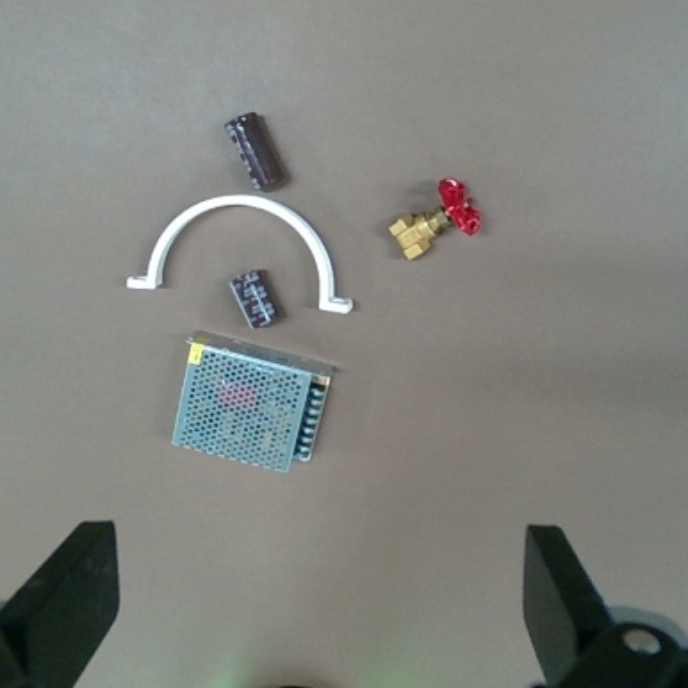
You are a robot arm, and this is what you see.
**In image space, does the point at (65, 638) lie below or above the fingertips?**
The point at (65, 638) appears below the fingertips in the photo.

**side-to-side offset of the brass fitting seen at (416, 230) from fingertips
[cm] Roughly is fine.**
From here, 5cm right.

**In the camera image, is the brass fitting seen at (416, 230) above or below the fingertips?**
The brass fitting seen at (416, 230) appears above the fingertips in the camera image.

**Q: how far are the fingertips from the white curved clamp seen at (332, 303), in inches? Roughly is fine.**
About 18in straight-line.

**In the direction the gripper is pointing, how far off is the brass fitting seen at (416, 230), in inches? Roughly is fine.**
17in.

